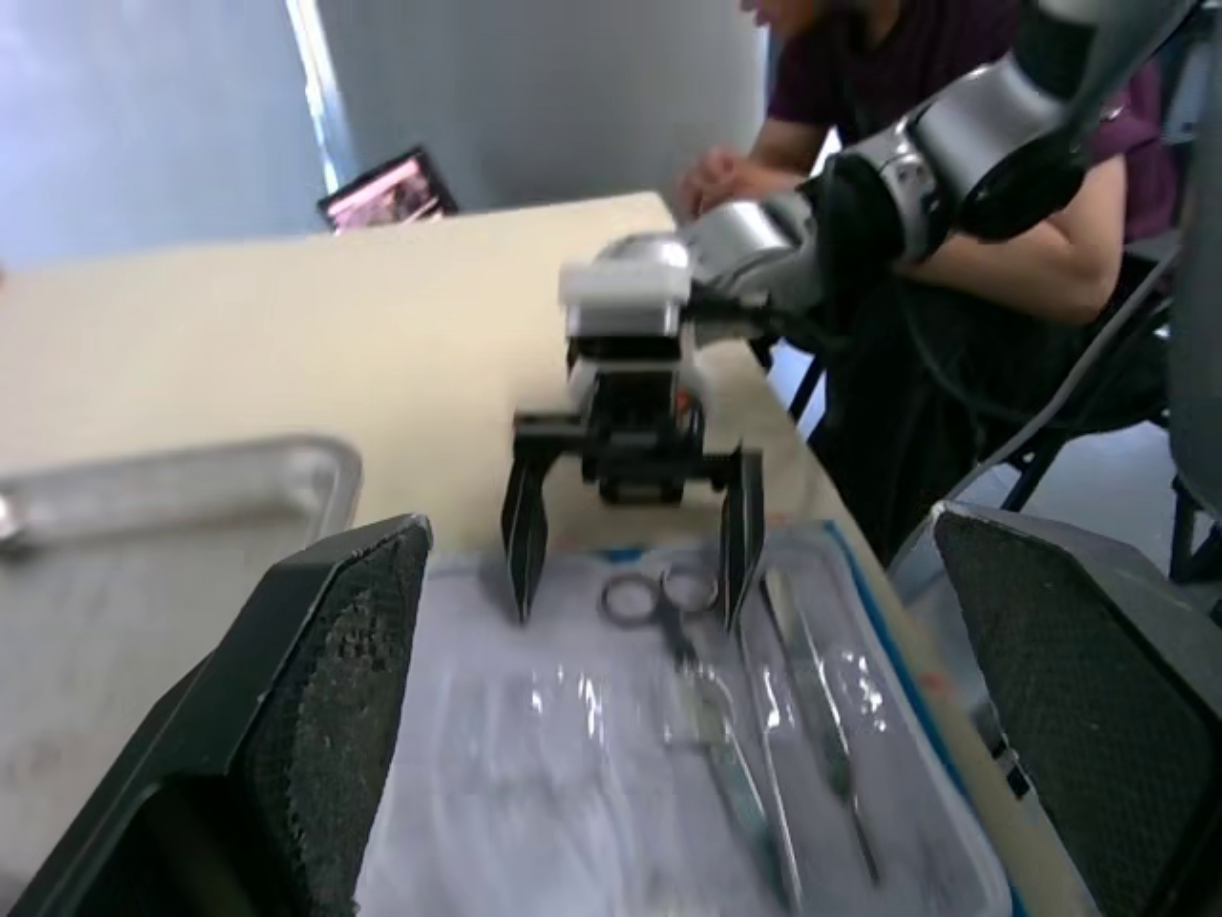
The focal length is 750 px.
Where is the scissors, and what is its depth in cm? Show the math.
Pixel: (673, 600)
Edges: (601, 593), (687, 618)
Apparent size = sqrt((687 - 601)^2 + (618 - 593)^2) = 90 px
Real size: about 3.4 cm
Distance = focal length * real size / apparent size = 750 * 3.4 / 90 = 28.3 cm
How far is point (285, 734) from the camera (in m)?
0.061
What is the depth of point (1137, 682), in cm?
6.5
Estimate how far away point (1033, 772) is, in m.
0.082
